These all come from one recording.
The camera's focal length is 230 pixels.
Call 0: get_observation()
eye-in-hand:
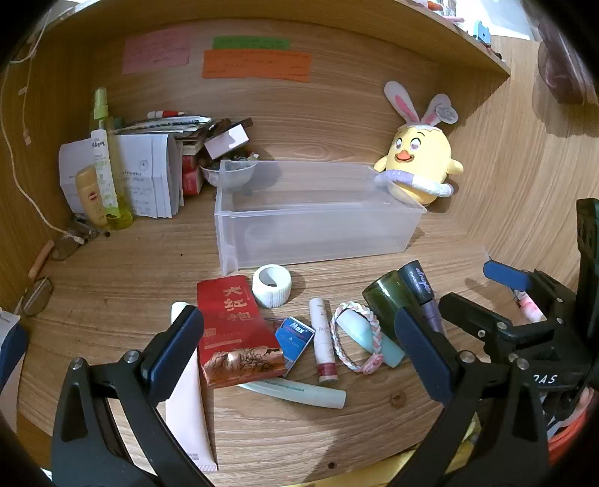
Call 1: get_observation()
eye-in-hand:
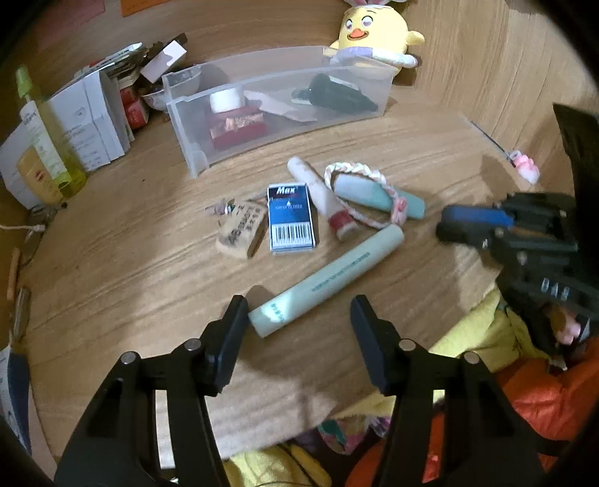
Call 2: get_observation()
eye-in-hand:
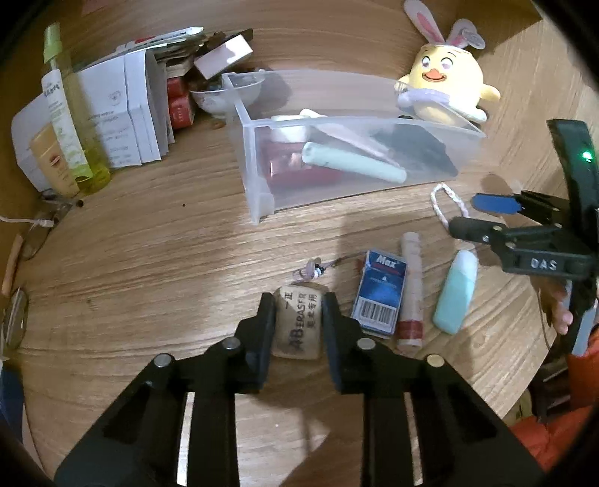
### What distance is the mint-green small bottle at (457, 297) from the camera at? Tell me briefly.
0.125 m from the camera.

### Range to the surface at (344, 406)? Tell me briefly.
0.097 m.

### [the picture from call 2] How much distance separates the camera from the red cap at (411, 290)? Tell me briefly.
Roughly 0.126 m.

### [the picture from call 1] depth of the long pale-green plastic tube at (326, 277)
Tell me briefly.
It's about 0.121 m away.

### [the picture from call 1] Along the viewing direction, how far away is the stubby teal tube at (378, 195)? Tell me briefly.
Looks like 0.160 m.

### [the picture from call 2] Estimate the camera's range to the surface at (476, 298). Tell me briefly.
Somewhere near 0.138 m.

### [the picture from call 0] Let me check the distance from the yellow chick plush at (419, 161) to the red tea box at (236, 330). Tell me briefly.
approx 0.417 m

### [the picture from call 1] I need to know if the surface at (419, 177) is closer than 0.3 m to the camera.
Yes.

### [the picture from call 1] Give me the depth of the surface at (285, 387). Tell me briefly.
Looks like 0.103 m.

